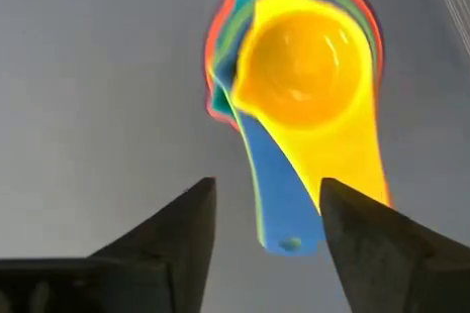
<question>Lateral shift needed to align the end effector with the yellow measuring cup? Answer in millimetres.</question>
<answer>16 millimeters right</answer>
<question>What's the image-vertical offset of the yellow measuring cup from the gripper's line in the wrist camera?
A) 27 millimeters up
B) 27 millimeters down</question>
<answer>A) 27 millimeters up</answer>
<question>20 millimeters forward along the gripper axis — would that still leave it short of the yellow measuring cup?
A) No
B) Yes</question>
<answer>B) Yes</answer>
